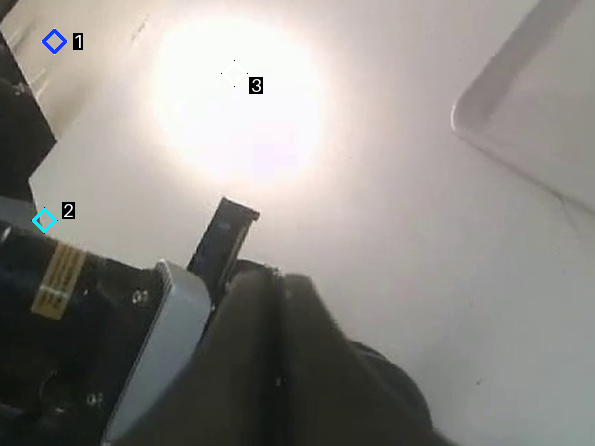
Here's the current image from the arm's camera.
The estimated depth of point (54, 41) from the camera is 139 cm.
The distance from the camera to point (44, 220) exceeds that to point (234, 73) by 13 cm.
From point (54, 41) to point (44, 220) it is 66 cm.
